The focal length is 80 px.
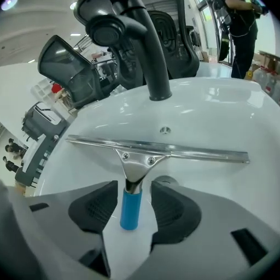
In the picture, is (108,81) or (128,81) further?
(108,81)

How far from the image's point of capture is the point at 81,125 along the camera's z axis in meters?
0.214

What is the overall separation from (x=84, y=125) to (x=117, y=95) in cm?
12.8

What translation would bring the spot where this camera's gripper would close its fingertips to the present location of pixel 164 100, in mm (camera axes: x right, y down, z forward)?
(62, -127, 36)

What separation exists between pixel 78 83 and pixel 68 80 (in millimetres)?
120

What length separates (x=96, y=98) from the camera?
22.30 inches

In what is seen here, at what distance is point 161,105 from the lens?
0.138 metres

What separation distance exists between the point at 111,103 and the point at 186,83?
18.6 centimetres

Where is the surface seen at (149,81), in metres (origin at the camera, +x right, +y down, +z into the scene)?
(0.016, -0.098, 0.123)

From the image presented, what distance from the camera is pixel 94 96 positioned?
54.7cm

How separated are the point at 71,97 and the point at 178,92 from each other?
989mm

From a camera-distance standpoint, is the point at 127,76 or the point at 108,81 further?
the point at 108,81

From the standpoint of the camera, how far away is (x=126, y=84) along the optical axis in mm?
444

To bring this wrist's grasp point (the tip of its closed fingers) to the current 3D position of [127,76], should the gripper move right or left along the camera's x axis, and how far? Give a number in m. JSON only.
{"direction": "left", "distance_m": 0.049}

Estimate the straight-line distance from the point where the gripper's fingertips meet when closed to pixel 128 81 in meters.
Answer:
0.509

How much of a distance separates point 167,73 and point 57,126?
2626mm

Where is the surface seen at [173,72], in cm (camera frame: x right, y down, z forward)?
(16.3, -31.7, 31.7)

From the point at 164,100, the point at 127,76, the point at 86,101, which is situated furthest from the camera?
the point at 86,101

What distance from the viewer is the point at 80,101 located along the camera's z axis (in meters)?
0.628

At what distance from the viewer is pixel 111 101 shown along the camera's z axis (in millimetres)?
208

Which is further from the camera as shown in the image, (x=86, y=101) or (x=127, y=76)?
(x=86, y=101)

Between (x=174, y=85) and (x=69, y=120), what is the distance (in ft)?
10.454

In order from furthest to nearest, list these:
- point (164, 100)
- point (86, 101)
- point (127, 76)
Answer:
point (86, 101)
point (127, 76)
point (164, 100)

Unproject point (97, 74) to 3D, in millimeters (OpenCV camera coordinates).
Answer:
(-299, -481, 468)

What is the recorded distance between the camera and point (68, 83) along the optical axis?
51.9 centimetres

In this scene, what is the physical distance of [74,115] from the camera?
102.6 centimetres
